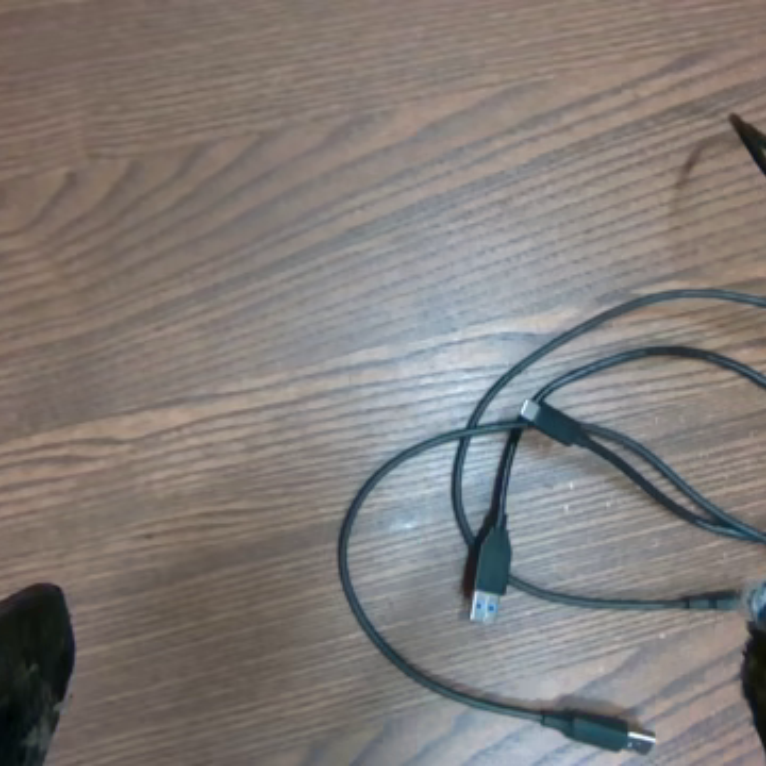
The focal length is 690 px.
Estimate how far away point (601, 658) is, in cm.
31.5
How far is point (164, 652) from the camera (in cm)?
30.2
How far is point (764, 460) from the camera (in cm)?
33.6
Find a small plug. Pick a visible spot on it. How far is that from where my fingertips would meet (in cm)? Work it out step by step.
Where the fingertips would meet: pixel (412, 629), depth ≈ 9.5 cm
Small plug: pixel (494, 543), depth ≈ 30.7 cm
Ahead = object depth − fingertip depth = 30.7 − 9.5 = 21.2 cm
Right of the fingertips ≈ 3.4 cm
Down from the fingertips ≈ 3.7 cm
Total distance = √(ahead² + right² + down²) = √(21.2² + 3.4² + 3.7²) = 21.8 cm
